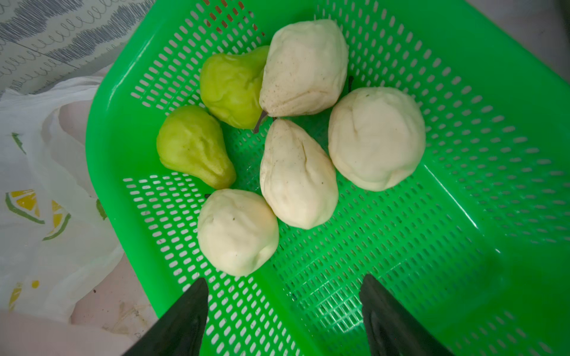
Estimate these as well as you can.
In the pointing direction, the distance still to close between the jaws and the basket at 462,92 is 6.9 centimeters.
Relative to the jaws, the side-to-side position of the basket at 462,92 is 11.1 centimeters right.
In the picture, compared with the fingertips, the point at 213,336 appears lower.
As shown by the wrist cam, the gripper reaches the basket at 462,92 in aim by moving up.
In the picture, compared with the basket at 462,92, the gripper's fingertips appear lower.
